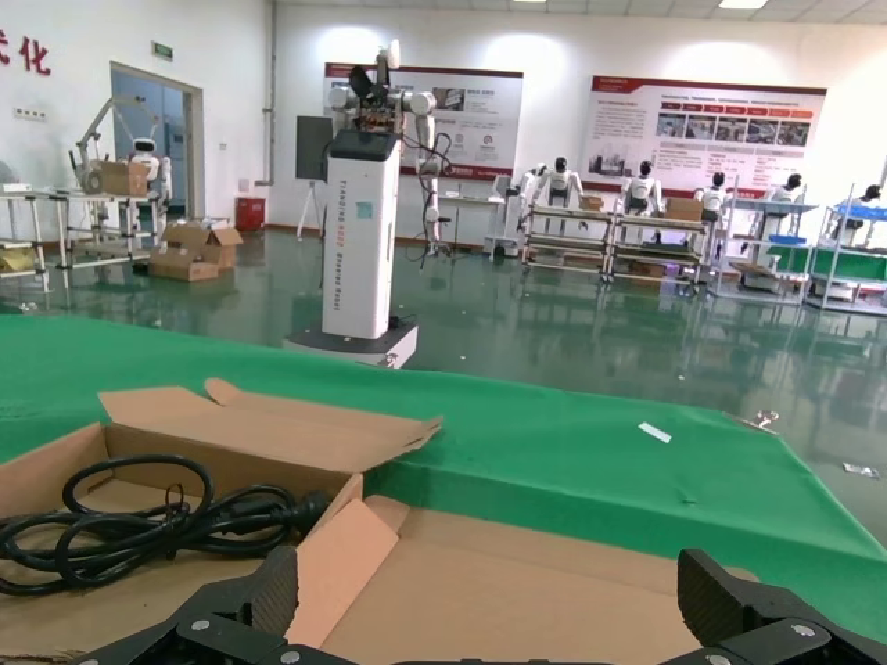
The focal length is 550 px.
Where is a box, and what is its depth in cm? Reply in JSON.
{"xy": [125, 179], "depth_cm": 470.8}
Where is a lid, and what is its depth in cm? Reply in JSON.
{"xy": [300, 432], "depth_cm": 56.6}
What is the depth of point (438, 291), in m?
4.86
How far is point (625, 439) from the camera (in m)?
0.64
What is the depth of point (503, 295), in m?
4.89
